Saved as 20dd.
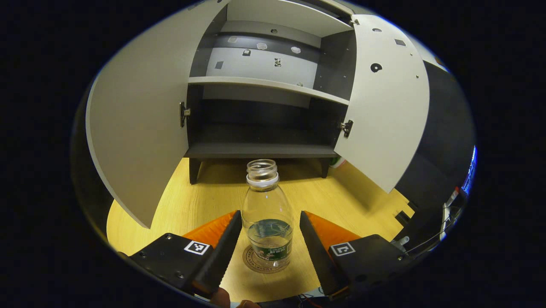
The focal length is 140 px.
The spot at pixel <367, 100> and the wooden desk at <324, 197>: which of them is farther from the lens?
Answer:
The wooden desk at <324, 197>
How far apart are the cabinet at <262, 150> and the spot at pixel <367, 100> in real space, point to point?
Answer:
32.6 centimeters
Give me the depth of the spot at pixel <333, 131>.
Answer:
41.8 centimeters
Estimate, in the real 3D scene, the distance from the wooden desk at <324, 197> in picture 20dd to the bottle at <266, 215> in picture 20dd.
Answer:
31.3 centimeters
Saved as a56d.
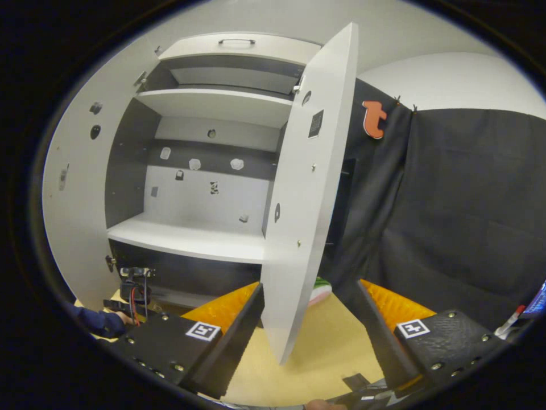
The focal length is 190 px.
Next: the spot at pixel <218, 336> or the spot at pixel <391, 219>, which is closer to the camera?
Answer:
The spot at pixel <218, 336>
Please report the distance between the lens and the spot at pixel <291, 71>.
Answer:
39.5 centimeters
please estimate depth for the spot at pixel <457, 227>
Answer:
51.1 centimeters
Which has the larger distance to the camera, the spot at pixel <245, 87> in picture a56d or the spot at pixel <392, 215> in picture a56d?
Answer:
The spot at pixel <392, 215> in picture a56d
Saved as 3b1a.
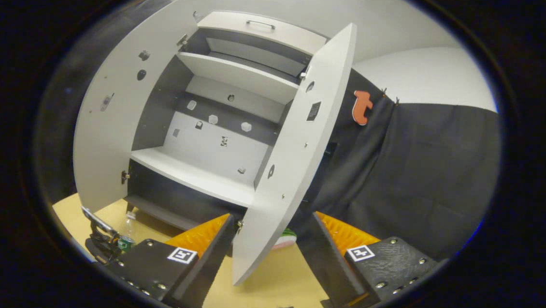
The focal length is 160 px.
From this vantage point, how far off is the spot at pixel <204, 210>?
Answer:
51.7 centimeters
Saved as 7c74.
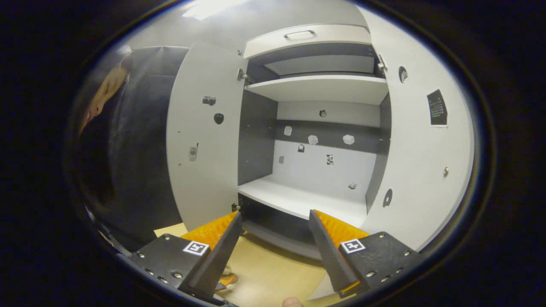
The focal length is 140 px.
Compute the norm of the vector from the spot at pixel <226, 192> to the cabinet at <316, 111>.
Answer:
50.3 centimeters
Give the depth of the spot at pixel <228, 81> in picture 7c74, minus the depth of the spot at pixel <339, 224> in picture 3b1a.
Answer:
26.0 centimeters
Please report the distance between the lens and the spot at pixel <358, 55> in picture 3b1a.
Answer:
142.1 centimeters
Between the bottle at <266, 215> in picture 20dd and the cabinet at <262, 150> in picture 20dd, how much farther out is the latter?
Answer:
21.5 centimeters
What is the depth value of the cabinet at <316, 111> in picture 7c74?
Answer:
52.3 centimeters
